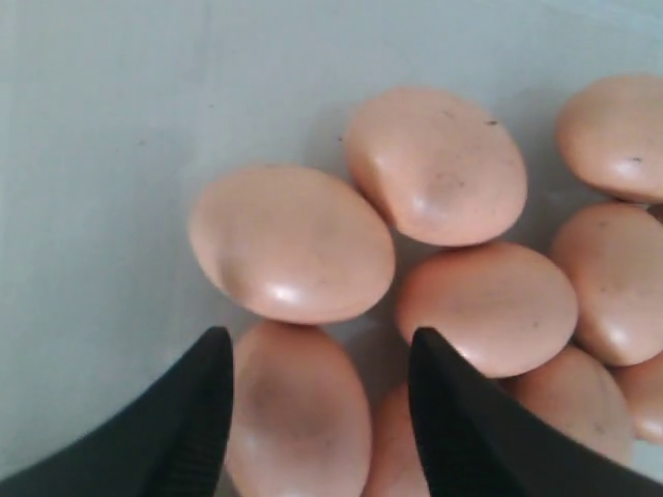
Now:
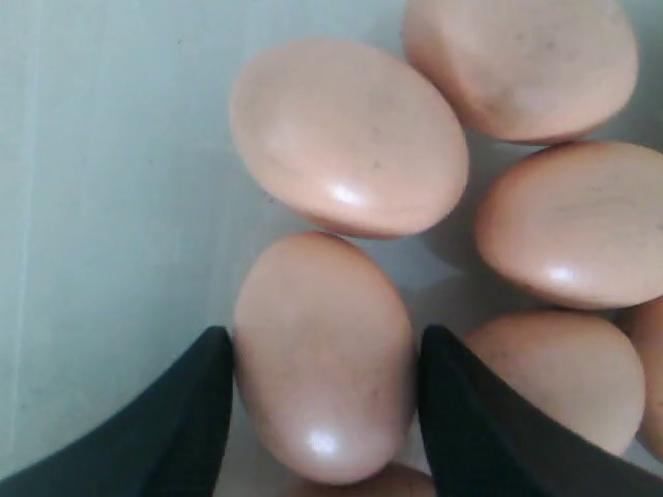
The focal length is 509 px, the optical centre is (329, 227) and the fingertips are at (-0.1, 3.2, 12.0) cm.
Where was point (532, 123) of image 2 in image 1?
[445, 235]
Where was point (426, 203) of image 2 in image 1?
[361, 300]
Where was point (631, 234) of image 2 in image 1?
[517, 323]
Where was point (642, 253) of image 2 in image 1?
[524, 337]
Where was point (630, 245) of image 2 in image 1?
[516, 331]
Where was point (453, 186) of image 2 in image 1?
[383, 284]
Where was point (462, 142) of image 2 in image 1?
[390, 245]
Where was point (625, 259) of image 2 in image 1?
[512, 341]
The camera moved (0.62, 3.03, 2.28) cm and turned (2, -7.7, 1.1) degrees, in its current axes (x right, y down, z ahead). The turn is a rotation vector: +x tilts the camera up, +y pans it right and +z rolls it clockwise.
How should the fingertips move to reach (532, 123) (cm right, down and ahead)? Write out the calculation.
Same point in image 1: (445, 235)
Lens distortion: small
Without the rotation = (445, 235) rotated by (-2, 7.7, -1.1) degrees = (520, 251)
Disparity in y = 251 − 123 = 128 px
Pixels from centre = 251 − 227 = 24 px
Depth = (focal length × move down − pixels from centre × move ahead) / disparity = (509 × 3.03 − 24 × 2.28) / 128 = (1542.27 − 54.72) / 128 = 1487.55 / 128 = 11.6 cm
Right of the camera = (x − centre x) × depth / focal length = (532 − 329) × 11.6 / 509 = 4.6 cm
Down from the camera = (y − centre y) × depth / focal length = (123 − 227) × 11.6 / 509 = -2.4 cm
Offset = (right, down, depth) − fingertips = (4.6, -2.4, 11.6) − (-0.1, 3.2, 12.0) = (4.7, -5.6, -0.4) cm
Is that point where the fingertips would close? no
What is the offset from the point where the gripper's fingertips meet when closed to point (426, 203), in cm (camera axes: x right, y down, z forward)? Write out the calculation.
Same point in image 1: (361, 300)
Lens distortion: small
Without the rotation = (361, 300) rotated by (-2, 7.7, -1.1) degrees = (433, 318)
Disparity in y = 318 − 203 = 115 px
Pixels from centre = 318 − 227 = 91 px
Depth = (focal length × move down − pixels from centre × move ahead) / disparity = (509 × 3.03 − 91 × 2.28) / 115 = (1542.27 − 207.48) / 115 = 1334.79 / 115 = 11.6 cm
Right of the camera = (x − centre x) × depth / focal length = (426 − 329) × 11.6 / 509 = 2.2 cm
Down from the camera = (y − centre y) × depth / focal length = (203 − 227) × 11.6 / 509 = -0.5 cm
Offset = (right, down, depth) − fingertips = (2.2, -0.5, 11.6) − (-0.1, 3.2, 12.0) = (2.3, -3.7, -0.4) cm
Is that point where the fingertips would close? no
